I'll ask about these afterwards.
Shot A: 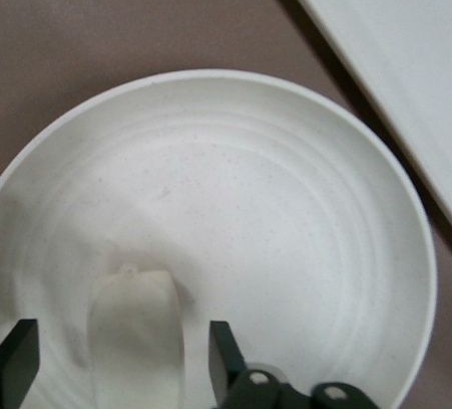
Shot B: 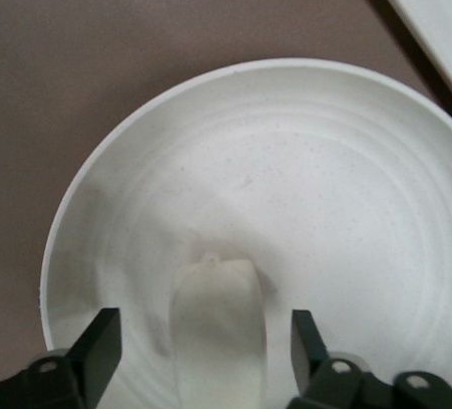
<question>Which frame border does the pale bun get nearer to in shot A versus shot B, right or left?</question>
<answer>left</answer>
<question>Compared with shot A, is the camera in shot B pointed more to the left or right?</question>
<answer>left</answer>
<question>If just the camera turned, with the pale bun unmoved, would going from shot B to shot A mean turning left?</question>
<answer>no</answer>
